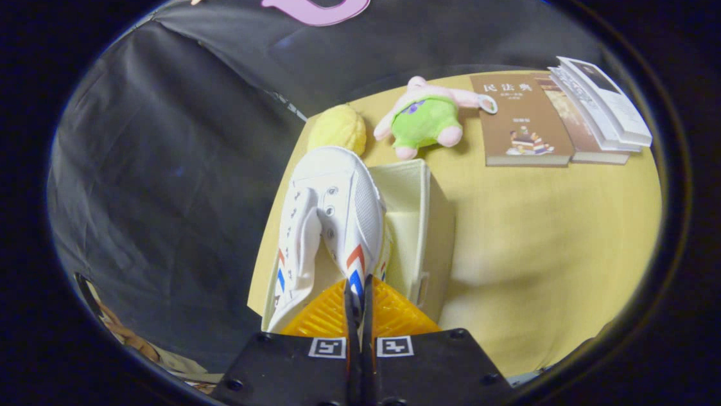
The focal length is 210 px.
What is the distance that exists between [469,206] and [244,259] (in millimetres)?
736

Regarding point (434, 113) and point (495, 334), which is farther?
point (434, 113)

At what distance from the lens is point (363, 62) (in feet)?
1.850

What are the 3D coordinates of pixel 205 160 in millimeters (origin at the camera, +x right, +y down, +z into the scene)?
(-531, -163, 567)

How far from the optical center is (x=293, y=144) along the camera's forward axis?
2.679 ft

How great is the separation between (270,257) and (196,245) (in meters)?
0.289

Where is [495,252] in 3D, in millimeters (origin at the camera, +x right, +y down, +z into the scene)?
(207, 89, 268)

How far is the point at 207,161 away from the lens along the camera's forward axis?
0.571 metres

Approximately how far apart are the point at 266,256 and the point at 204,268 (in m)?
0.261

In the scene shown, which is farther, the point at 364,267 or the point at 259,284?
the point at 259,284

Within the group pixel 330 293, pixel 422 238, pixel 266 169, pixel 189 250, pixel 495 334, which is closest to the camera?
pixel 330 293

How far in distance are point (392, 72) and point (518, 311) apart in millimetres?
807

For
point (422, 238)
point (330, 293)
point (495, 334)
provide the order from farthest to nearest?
point (495, 334), point (422, 238), point (330, 293)

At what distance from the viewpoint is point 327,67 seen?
0.595m

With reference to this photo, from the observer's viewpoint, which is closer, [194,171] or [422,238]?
[422,238]

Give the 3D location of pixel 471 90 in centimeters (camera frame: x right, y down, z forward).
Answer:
(27.3, -31.4, 39.4)

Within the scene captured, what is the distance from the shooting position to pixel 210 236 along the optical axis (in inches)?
22.96

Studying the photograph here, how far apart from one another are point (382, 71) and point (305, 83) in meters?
0.299

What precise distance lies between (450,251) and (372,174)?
17.7 cm

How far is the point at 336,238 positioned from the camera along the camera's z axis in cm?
14.6

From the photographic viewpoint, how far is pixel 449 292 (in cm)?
28.6

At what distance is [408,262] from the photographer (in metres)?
0.334

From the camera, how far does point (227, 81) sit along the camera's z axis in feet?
1.868
